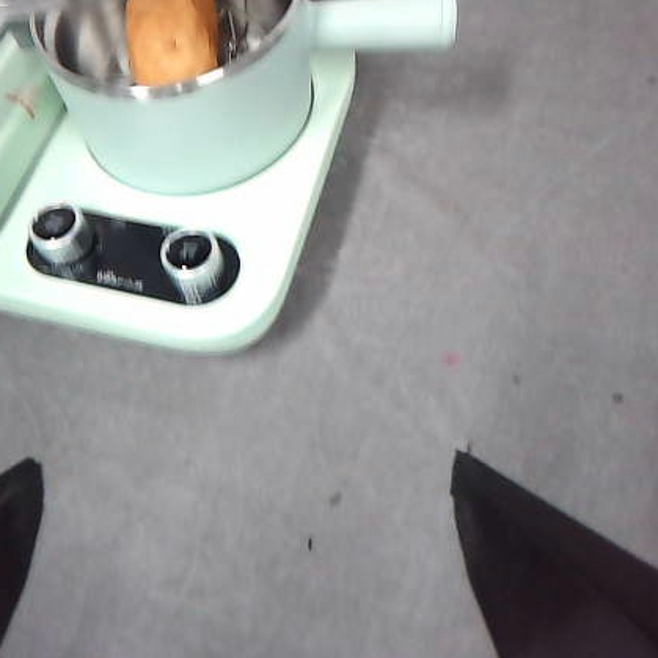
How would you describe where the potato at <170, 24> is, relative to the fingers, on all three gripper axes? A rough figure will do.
42mm to the left; 77mm up; 311mm forward.

